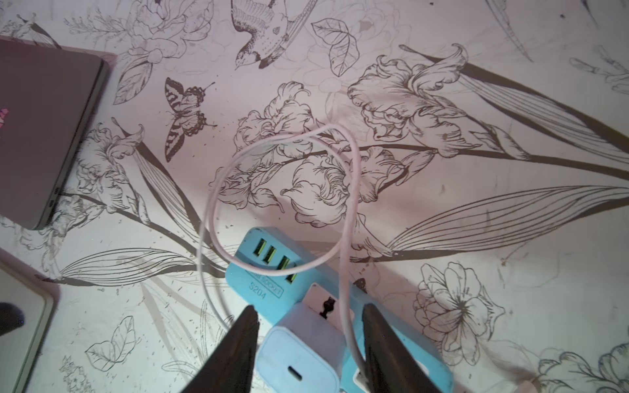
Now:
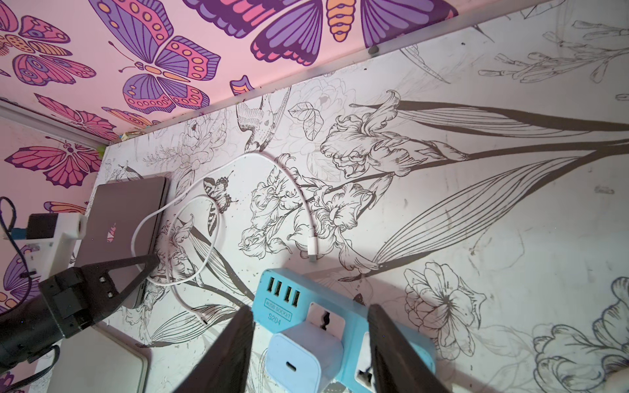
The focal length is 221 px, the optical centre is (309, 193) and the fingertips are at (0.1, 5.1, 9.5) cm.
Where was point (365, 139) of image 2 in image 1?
[410, 97]
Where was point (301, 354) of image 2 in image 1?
[310, 359]
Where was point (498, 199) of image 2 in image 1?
[547, 214]
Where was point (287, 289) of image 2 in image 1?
[281, 259]
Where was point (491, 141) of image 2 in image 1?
[559, 148]
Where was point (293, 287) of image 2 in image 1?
[291, 258]
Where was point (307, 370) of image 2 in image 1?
[318, 382]
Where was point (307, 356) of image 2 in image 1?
[319, 364]
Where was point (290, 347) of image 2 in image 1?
[296, 348]
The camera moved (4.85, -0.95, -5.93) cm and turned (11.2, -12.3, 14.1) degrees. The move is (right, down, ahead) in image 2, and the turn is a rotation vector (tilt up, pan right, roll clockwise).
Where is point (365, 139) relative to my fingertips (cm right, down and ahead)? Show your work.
Match in image 1: (410, 97)
Lens distortion: small
With the camera's turn undone = (410, 97) rotated by (-11.2, 12.3, -14.1) degrees = (439, 109)
Parallax in x = 439 - 365 = 74 px
Pixels from centre = 439 - 309 = 130 px
Depth = (focal length * move right - pixels from centre * move ahead) / parallax = (221 * 4.85 - 130 * (-5.93)) / 74 = (1071.85 - (-770.9)) / 74 = 1842.75 / 74 = 24.9 cm
Right of the camera ≈ 6.3 cm
Down from the camera ≈ -5.7 cm
Offset = (right, down, depth) - fingertips = (6.3, -5.7, 24.9) - (0.1, 5.1, 9.5) = (6.2, -10.8, 15.4) cm
If I closed now, would that point be between the fingertips? no
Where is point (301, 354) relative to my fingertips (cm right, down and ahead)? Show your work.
Match in image 1: (310, 359)
Lens distortion: small
With the camera's turn undone = (310, 359) rotated by (-11.2, 12.3, -14.1) degrees = (421, 437)
Parallax in x = 421 - 301 = 120 px
Pixels from centre = 421 - 309 = 112 px
Depth = (focal length * move right - pixels from centre * move ahead) / parallax = (221 * 4.85 - 112 * (-5.93)) / 120 = (1071.85 - (-664.16)) / 120 = 1736.01 / 120 = 14.5 cm
Right of the camera ≈ -0.5 cm
Down from the camera ≈ 9.9 cm
Offset = (right, down, depth) - fingertips = (-0.5, 9.9, 14.5) - (0.1, 5.1, 9.5) = (-0.6, 4.8, 5.0) cm
If I closed now, would that point be between the fingertips? no
